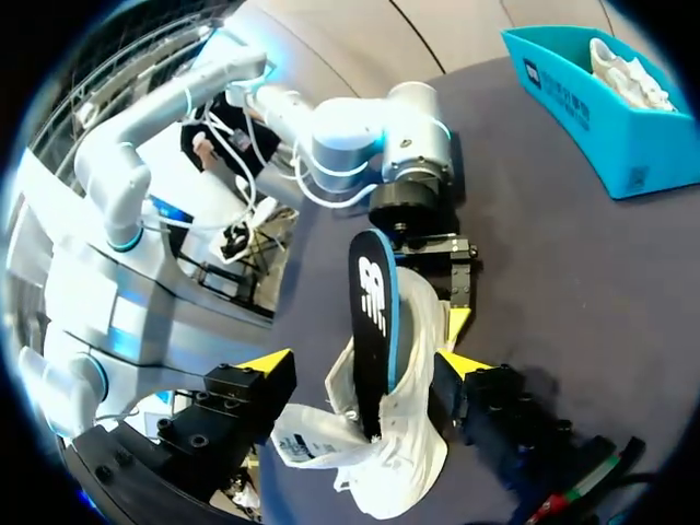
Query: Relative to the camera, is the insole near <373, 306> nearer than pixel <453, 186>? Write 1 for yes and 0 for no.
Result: 1
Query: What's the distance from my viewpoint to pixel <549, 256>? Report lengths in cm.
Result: ~20.1 cm
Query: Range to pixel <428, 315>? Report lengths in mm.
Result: ~197 mm
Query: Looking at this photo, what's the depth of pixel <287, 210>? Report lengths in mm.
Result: ~2473 mm
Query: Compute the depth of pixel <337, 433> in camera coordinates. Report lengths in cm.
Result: ~15.9 cm
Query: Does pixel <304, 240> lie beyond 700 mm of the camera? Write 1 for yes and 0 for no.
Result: 0
